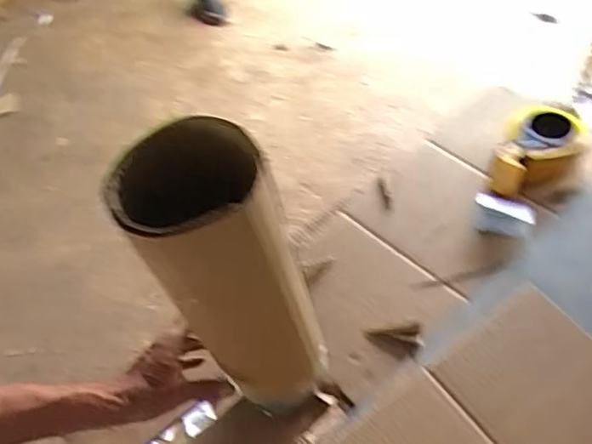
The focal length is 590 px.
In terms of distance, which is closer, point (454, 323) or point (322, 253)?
point (454, 323)

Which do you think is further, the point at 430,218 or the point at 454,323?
the point at 430,218

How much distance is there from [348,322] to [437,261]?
0.564ft

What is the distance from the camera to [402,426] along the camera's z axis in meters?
0.687

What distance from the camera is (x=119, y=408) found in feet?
1.910

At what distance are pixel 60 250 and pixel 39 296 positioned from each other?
192 mm

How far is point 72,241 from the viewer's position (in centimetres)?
197.6

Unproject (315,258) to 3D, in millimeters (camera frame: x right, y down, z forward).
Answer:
(28, 53, 861)

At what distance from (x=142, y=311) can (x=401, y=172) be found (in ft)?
3.455

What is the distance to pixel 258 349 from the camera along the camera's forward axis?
0.587 metres

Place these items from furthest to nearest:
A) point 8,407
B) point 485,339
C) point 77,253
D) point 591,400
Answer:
point 77,253 > point 485,339 > point 591,400 > point 8,407

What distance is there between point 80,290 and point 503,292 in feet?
4.600

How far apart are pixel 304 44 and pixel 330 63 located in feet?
0.523

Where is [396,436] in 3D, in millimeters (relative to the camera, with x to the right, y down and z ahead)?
(117, 249, 683)

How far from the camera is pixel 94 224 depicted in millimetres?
1982

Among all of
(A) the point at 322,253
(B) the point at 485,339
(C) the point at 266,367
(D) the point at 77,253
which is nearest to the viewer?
(C) the point at 266,367

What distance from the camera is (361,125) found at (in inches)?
81.05

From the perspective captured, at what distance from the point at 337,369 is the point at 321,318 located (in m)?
0.076

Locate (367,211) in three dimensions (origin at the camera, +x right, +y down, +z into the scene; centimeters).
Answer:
(11.0, -1.6, 90.0)

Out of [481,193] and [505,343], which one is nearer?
[505,343]

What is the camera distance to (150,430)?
74.6 cm

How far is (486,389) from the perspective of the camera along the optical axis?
709 millimetres

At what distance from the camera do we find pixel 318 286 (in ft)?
2.749
